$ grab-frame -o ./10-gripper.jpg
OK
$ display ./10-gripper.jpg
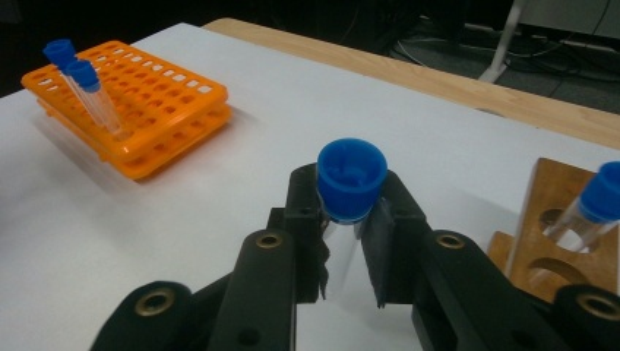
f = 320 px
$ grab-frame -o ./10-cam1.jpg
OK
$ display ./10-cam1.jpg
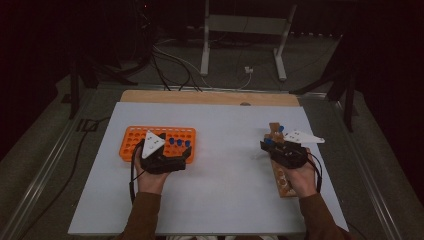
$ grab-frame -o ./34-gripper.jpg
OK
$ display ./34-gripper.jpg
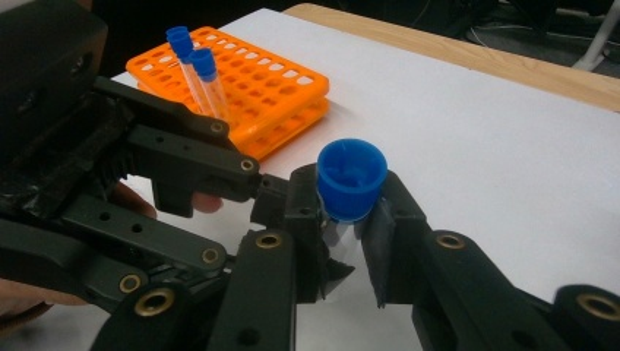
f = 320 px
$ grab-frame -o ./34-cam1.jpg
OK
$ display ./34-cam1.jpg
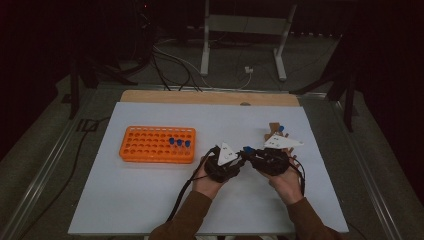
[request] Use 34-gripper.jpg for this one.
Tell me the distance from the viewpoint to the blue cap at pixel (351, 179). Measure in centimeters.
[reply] 9.5 cm
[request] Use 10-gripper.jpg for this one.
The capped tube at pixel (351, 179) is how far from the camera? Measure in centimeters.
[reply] 9.1 cm
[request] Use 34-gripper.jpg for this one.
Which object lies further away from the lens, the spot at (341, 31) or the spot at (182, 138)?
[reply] The spot at (341, 31)
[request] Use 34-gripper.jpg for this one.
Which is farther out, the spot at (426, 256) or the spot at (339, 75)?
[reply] The spot at (339, 75)
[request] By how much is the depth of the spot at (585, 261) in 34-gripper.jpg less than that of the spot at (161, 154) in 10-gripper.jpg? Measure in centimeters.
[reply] 9.4 cm
